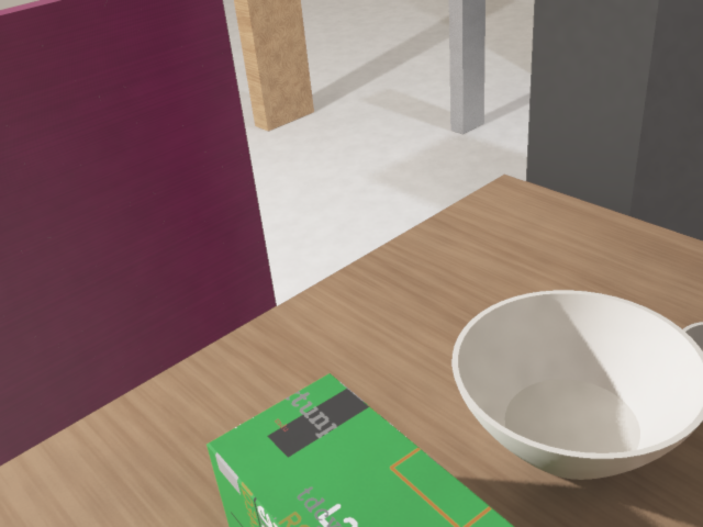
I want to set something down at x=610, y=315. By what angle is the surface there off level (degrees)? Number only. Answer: 66
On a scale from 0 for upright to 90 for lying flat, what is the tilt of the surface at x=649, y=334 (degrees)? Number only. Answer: 25
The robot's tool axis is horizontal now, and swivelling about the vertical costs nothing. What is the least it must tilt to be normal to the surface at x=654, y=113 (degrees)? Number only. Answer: 0
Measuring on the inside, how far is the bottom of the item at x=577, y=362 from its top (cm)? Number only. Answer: 3.4
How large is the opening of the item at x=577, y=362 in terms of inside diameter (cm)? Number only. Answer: 9.5
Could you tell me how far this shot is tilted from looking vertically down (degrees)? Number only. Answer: 57
